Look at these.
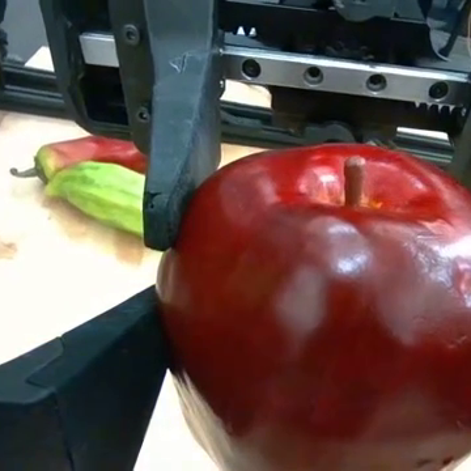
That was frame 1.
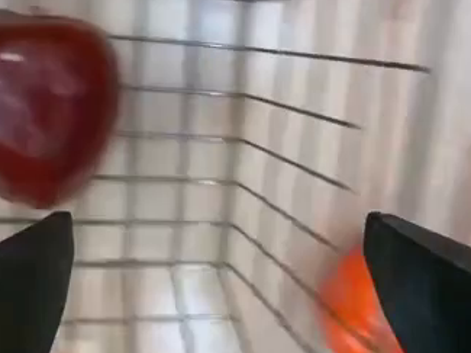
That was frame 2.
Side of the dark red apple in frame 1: right.
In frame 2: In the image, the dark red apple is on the left.
